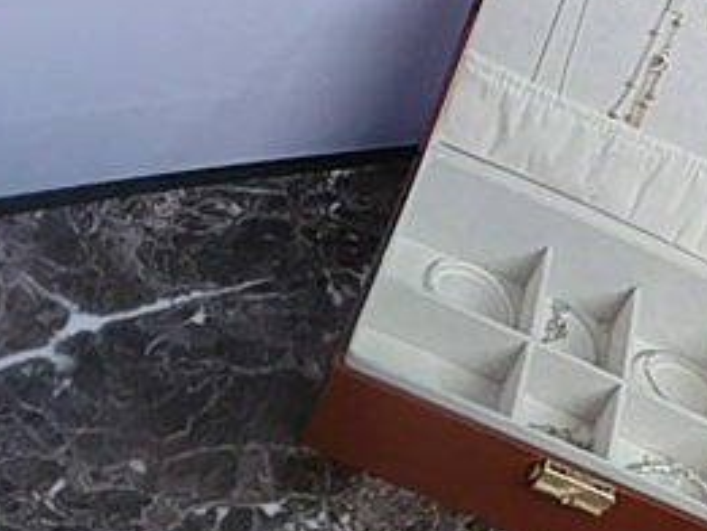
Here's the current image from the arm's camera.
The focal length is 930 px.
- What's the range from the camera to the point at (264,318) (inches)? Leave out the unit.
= 18.5
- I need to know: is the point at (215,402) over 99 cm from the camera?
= nope
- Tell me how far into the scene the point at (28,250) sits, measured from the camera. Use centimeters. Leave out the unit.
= 45.7
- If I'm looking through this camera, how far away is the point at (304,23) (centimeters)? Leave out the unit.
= 52.6
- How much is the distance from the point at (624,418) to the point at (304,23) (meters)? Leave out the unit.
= 0.280
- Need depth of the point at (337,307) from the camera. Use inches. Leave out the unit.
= 19.3
